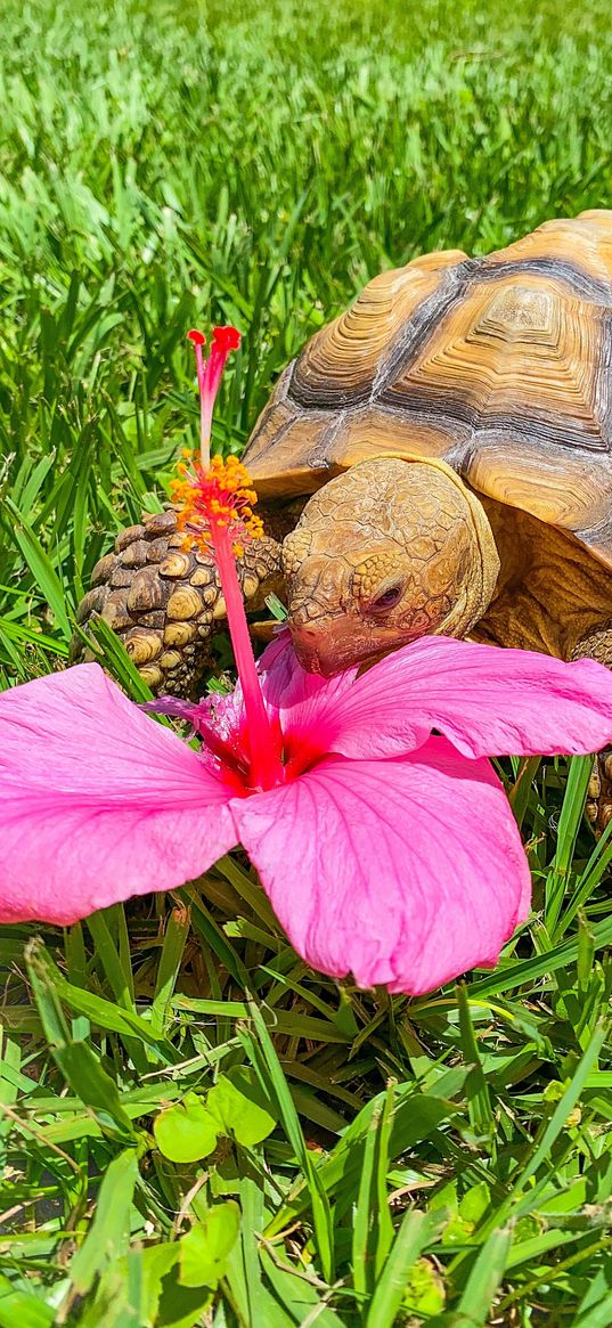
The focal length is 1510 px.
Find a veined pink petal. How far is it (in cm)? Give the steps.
Location: (392, 866)
Opposite edges: (241, 837), (530, 890)
Apparent size = √((530 - 241)² + (890 - 837)²) = 294 px
True size ≈ 4.6 cm
Depth = focal length · true size / apparent size = 1510 · 4.6 / 294 = 23.6 cm
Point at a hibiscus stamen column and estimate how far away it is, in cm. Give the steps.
Location: (223, 538)
Opposite edges: (195, 331), (263, 785)
Apparent size = √((263 - 195)² + (785 - 331)²) = 459 px
True size ≈ 8.4 cm
Depth = focal length · true size / apparent size = 1510 · 8.4 / 459 = 27.6 cm
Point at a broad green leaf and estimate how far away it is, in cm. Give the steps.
Location: (241, 1107)
Opposite edges: (226, 1075), (258, 1142)
Apparent size = √((258 - 226)² + (1142 - 1075)²) = 74 px
True size ≈ 1.3 cm
Depth = focal length · true size / apparent size = 1510 · 1.3 / 74 = 26.5 cm
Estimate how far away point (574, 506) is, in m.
0.33
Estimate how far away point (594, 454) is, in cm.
34.0
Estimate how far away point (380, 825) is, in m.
0.24
